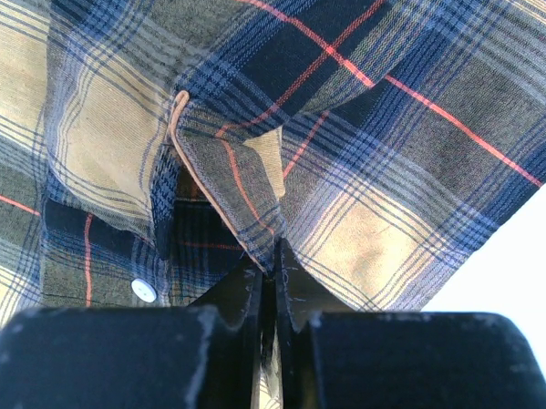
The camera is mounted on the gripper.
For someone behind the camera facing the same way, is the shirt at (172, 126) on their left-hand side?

yes

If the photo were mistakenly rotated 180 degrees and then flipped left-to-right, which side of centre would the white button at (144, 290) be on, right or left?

left

